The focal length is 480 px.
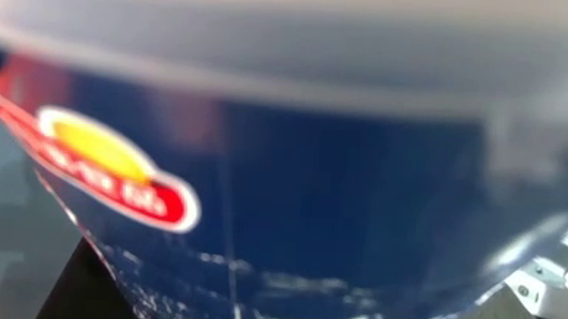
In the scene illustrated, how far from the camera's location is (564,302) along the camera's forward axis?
338 millimetres

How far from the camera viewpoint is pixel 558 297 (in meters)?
0.341

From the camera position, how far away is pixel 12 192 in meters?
0.259

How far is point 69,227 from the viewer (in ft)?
0.853

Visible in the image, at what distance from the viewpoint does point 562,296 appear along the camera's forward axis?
34.1 centimetres

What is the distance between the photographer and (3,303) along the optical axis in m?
0.233

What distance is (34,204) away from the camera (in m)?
0.260
